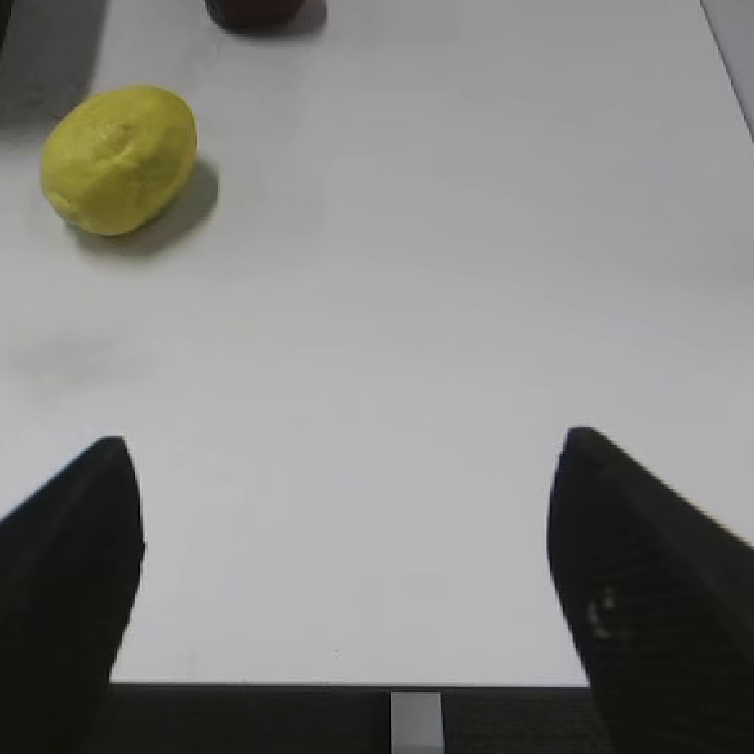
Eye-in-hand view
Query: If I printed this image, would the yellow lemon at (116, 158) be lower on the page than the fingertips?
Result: no
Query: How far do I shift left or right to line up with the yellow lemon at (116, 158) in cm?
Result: left 11.8 cm
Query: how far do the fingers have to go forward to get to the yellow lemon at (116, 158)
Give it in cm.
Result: about 32.4 cm
